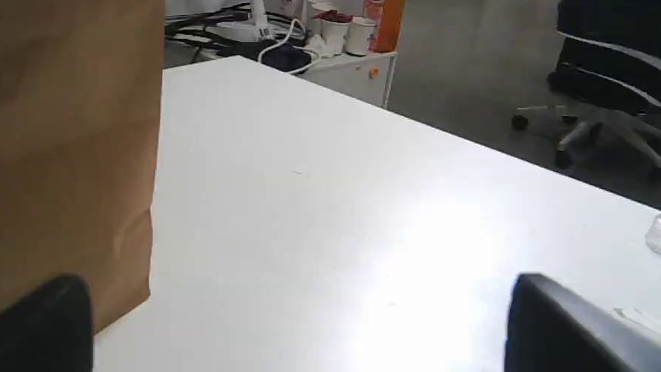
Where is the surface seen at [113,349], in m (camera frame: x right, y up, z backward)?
(-0.133, -0.100, -0.409)

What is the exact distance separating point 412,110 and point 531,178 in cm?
234.2

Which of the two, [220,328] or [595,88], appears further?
[595,88]

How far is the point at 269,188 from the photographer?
628 millimetres

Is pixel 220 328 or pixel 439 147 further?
pixel 439 147

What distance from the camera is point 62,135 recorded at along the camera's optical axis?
33.6 centimetres

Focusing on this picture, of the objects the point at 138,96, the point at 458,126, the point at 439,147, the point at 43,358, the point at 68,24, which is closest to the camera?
the point at 43,358

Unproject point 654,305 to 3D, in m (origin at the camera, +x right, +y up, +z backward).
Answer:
(0.250, -0.092, -0.543)

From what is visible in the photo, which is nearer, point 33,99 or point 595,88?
point 33,99

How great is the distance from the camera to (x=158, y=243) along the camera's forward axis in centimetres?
51.9

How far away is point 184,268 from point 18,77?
0.233 m

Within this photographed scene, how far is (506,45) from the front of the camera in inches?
169.05

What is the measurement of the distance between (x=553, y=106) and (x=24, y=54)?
3.093 meters

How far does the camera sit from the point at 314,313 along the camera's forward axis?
46.9cm

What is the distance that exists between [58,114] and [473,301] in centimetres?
32.6

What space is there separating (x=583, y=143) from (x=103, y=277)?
9.014 feet

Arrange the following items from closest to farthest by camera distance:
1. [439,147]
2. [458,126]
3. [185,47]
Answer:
[439,147]
[185,47]
[458,126]

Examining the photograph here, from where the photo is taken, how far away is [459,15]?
4950 mm

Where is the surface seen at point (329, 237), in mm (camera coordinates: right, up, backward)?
(-1, -43, -563)

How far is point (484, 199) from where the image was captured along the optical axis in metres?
0.673

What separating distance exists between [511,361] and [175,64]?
149.8 centimetres

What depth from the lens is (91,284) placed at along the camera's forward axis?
40.0cm

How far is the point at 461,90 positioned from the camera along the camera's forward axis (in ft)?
11.104
